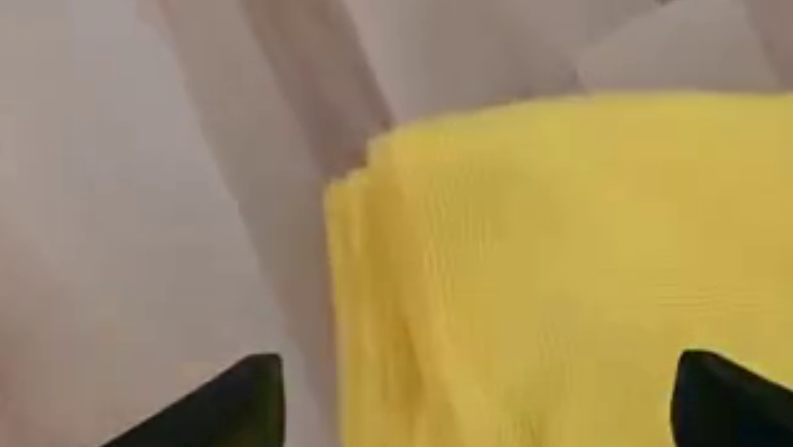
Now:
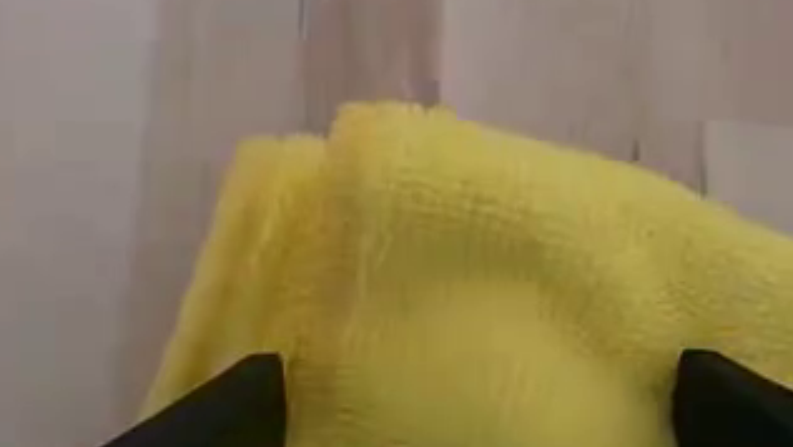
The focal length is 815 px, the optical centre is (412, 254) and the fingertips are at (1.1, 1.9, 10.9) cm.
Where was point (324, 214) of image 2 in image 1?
[387, 214]
